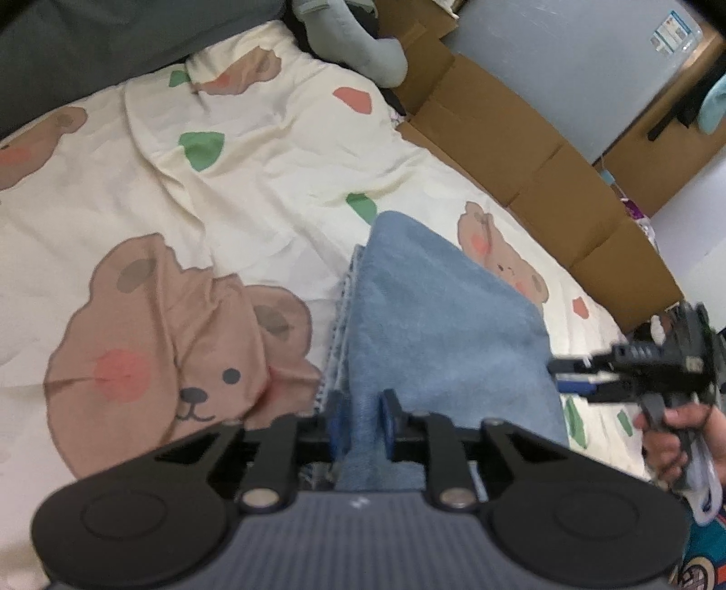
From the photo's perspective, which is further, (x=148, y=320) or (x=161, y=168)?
(x=161, y=168)

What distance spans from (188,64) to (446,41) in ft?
1.664

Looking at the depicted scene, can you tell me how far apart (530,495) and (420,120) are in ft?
2.442

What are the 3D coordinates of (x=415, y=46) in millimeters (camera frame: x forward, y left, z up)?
(510, -113, 559)

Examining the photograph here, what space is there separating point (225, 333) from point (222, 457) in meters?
0.142

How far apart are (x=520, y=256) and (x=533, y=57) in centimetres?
44.6

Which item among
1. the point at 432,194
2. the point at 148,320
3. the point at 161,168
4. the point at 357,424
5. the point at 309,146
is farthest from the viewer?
the point at 432,194

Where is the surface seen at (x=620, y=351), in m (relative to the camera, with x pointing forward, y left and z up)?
(0.231, -0.224, -0.023)

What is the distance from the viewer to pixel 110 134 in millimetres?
248

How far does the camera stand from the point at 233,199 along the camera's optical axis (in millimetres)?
269

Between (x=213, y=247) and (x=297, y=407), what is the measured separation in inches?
5.37

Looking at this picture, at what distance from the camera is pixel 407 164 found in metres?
0.454

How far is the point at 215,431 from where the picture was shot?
0.284ft

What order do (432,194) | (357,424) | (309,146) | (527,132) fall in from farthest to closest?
(527,132) → (432,194) → (309,146) → (357,424)

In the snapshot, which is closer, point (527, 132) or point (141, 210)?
point (141, 210)

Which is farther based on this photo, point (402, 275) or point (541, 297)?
point (541, 297)

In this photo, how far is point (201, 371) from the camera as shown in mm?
188

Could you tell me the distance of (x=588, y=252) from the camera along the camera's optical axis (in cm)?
59.3

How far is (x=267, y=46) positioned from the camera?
0.370 metres

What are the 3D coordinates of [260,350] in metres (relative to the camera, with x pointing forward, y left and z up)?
(0.207, 0.062, -0.016)

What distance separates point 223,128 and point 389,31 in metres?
0.461

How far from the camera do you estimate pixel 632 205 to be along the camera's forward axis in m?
0.524

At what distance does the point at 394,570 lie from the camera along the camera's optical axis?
44mm
